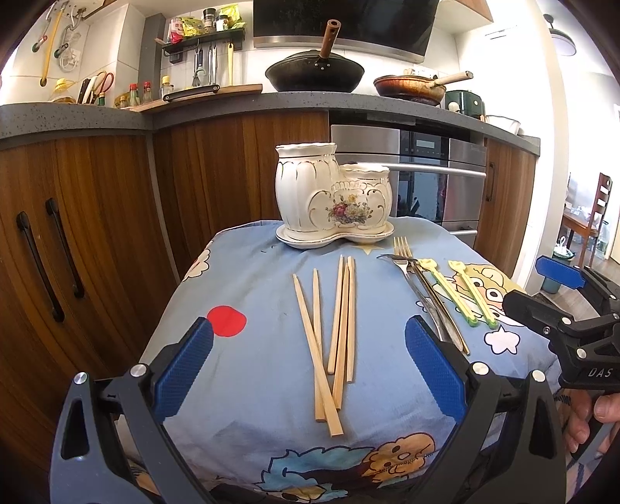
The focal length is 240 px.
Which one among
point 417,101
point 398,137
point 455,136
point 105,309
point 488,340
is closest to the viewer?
point 488,340

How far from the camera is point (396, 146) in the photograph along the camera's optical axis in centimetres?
58.4

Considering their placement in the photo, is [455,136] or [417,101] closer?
[455,136]

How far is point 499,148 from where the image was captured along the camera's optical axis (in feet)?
2.015

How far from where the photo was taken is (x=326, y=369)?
0.160 meters

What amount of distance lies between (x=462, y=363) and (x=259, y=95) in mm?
590

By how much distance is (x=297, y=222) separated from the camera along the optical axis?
324mm

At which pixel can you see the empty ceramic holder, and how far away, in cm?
(333, 193), 30.6 cm

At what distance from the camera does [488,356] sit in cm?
14.4

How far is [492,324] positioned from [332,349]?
0.160 metres

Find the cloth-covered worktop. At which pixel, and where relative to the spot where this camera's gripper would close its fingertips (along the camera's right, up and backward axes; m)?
(252, 368), offset (-0.041, -0.051, -0.031)

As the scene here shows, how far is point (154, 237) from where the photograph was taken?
51.9 cm

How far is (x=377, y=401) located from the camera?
13.2cm

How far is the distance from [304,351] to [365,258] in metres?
0.178

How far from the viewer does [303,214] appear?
0.312m

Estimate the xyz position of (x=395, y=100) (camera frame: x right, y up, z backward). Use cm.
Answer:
(23.1, 40.4, -49.9)

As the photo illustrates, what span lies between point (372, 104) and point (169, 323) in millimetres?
617

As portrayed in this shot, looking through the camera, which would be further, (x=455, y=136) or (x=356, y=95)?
(x=455, y=136)

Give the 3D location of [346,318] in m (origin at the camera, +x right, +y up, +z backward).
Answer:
(0.035, -0.058, -0.209)
